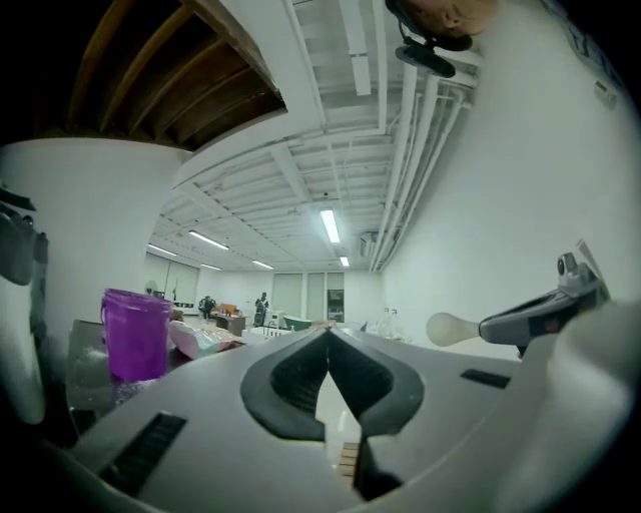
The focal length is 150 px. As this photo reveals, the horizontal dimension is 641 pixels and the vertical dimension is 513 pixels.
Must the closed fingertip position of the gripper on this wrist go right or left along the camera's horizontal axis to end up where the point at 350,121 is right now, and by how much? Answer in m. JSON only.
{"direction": "right", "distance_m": 0.231}

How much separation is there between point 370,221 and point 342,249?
146.1 cm

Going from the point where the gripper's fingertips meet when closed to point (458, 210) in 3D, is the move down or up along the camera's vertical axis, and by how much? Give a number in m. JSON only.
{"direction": "up", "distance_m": 0.441}

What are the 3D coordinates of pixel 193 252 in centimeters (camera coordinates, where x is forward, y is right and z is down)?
(368.2, -388.4, -5.2)

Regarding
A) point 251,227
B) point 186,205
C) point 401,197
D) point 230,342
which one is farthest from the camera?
point 251,227

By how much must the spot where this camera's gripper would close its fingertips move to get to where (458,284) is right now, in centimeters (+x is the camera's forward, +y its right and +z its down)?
(99.7, 122.0, 21.6)

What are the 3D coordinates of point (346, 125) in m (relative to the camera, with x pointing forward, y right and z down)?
(1.171, 0.206, -1.227)

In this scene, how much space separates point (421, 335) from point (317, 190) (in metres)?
2.637

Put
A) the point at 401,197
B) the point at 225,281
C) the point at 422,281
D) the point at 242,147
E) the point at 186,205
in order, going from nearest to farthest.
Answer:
the point at 242,147
the point at 401,197
the point at 422,281
the point at 186,205
the point at 225,281

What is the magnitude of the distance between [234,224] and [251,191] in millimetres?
1098

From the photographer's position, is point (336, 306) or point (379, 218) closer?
point (379, 218)

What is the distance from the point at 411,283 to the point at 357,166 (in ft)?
6.730

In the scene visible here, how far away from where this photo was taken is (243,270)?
16.244 feet

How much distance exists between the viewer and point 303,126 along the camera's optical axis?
102.3cm

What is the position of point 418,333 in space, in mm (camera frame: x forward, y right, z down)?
(1967, 1452, 1217)

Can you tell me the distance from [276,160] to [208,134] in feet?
2.660

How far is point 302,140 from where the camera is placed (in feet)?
3.596

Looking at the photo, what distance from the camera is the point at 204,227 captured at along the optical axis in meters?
3.001

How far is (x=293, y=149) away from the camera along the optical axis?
4.852ft

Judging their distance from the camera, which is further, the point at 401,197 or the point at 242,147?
the point at 401,197

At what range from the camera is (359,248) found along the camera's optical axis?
4.043 metres

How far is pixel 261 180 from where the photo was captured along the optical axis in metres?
1.908

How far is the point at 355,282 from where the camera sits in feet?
15.261

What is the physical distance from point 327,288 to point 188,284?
14.849 feet

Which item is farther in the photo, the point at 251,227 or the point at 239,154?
the point at 251,227

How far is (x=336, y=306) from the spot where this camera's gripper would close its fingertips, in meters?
4.869

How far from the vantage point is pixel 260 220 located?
291.1 centimetres
